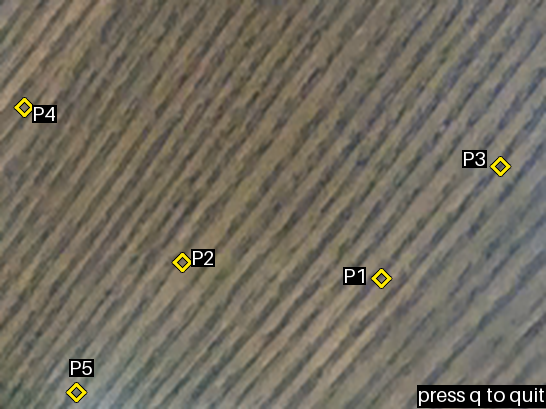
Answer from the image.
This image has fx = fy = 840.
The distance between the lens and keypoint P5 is 10.8cm.
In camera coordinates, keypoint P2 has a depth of 10.7cm.
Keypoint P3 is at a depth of 10.6cm.
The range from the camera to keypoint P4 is 10.4cm.
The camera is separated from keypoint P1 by 10.7cm.
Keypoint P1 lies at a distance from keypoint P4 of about 4.9cm.
